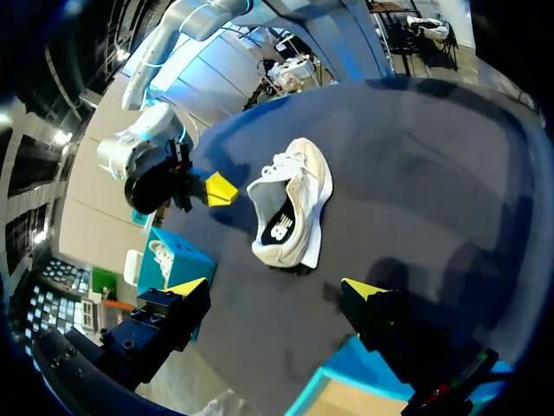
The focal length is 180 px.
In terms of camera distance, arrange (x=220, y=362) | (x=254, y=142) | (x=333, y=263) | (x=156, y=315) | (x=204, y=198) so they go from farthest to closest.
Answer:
(x=254, y=142) → (x=220, y=362) → (x=333, y=263) → (x=204, y=198) → (x=156, y=315)

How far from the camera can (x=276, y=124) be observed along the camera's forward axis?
565mm

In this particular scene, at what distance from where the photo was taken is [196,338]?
1.500ft

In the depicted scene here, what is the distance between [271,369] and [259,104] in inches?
111.99

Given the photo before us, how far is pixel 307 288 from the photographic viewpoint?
32.4 centimetres

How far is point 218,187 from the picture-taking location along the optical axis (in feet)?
0.737

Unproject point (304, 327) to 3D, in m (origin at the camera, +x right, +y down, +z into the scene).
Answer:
(0.055, 0.218, 0.296)

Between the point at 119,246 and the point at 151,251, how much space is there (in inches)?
77.45

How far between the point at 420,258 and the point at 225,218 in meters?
0.514

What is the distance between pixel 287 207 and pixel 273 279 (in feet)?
0.518

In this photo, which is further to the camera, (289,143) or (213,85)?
(213,85)

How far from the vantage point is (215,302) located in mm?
461

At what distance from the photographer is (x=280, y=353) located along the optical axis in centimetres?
29.8

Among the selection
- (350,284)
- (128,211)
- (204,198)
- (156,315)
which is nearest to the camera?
(156,315)

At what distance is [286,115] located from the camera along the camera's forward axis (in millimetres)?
551

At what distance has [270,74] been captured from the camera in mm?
2058

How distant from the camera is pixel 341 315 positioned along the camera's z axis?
0.265 m

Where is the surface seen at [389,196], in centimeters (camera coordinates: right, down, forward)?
(20.5, -2.9, 28.5)

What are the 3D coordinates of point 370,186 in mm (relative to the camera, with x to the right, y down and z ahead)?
(180, -49, 314)

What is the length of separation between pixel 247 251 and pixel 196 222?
32.9 cm

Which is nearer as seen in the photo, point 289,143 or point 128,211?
point 289,143

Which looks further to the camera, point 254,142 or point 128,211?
point 128,211

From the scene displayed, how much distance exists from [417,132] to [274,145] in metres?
0.398
